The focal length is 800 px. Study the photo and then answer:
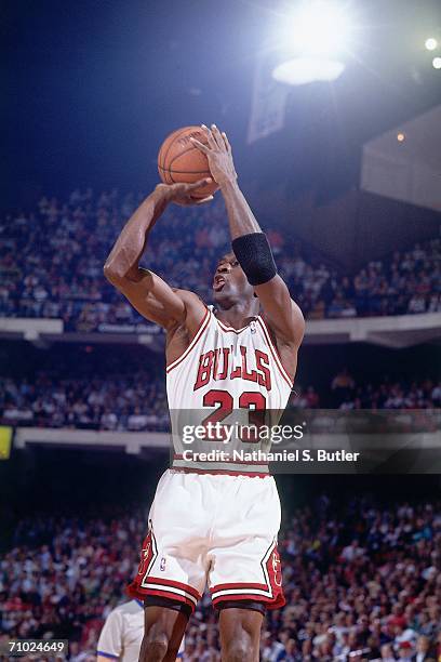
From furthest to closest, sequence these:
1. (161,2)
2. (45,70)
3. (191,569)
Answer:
1. (45,70)
2. (161,2)
3. (191,569)

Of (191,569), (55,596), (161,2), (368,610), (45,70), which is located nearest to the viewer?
(191,569)

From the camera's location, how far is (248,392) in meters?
4.00

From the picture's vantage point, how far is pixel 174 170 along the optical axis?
14.3 ft

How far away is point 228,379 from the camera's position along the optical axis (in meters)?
4.00

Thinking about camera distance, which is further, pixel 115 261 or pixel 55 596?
pixel 55 596

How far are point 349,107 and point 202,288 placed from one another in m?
6.60

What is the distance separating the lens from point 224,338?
4.17m

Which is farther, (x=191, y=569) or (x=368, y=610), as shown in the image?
(x=368, y=610)

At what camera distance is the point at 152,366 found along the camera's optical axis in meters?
22.4

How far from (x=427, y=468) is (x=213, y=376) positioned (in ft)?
47.1

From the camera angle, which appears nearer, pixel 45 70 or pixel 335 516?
pixel 335 516

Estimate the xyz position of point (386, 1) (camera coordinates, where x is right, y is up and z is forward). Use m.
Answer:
(3.62, 7.19, 17.42)

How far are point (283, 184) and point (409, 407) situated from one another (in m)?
8.67

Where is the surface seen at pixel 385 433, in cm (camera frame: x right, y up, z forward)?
(348, -216, 1686)

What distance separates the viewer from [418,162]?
21.1 metres

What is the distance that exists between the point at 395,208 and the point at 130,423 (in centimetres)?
914

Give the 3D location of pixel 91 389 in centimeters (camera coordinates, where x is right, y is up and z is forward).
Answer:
(-348, -159, 2147)

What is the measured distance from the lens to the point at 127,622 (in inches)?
265

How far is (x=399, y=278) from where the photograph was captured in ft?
66.1

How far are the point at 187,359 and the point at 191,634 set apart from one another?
1041 cm

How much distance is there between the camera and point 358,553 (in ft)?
50.6

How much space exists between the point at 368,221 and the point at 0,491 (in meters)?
12.1
